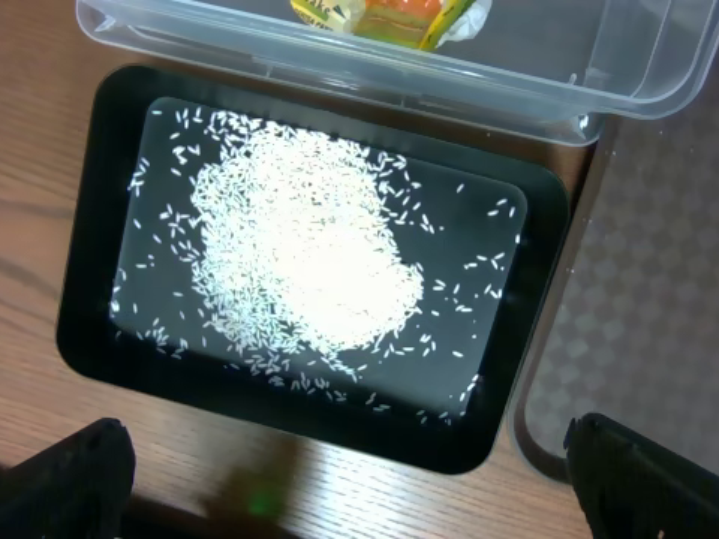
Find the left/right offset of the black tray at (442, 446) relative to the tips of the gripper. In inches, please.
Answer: From here, 2.5 inches right.
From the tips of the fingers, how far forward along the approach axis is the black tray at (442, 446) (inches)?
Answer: I'd say 6.3 inches.
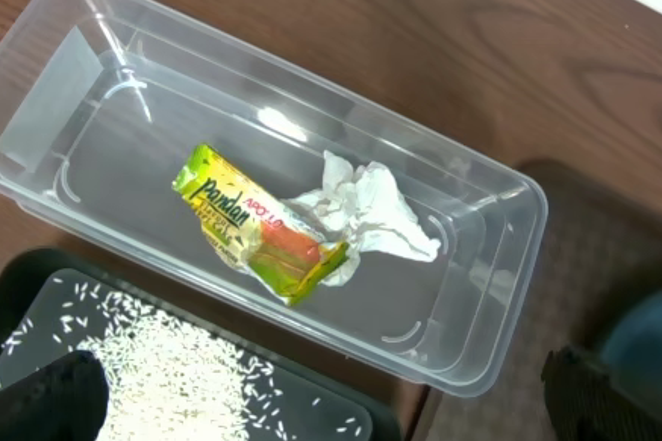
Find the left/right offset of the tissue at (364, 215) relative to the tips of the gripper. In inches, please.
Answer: From here, 1.2 inches right.
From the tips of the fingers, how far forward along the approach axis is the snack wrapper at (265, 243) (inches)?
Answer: I'd say 8.6 inches.
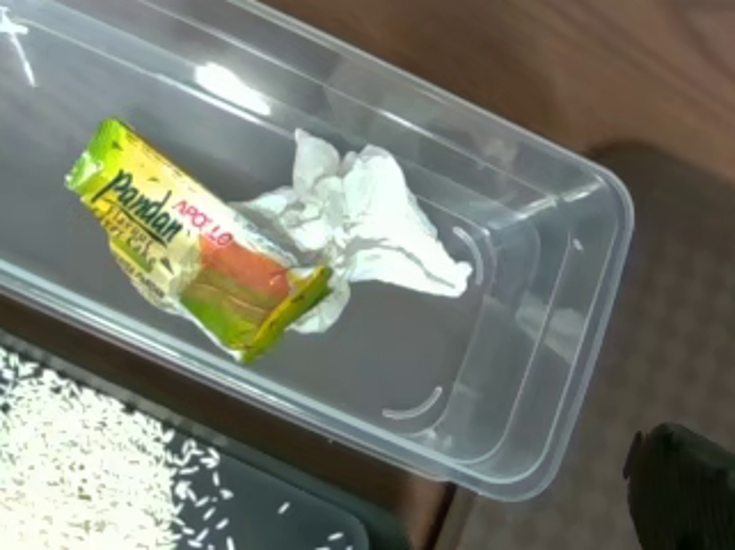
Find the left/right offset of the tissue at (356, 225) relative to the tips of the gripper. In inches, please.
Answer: From here, 1.2 inches right.
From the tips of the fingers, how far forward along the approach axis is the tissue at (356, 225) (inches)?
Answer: I'd say 9.1 inches.
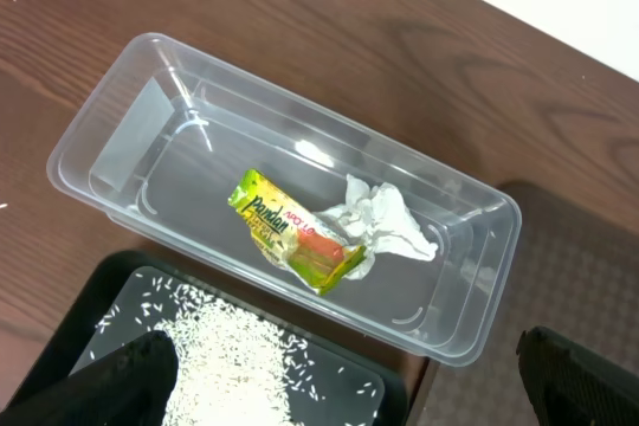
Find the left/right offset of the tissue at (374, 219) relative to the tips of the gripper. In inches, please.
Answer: From here, 1.0 inches right.
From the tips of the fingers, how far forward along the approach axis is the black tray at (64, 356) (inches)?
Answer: I'd say 5.9 inches.
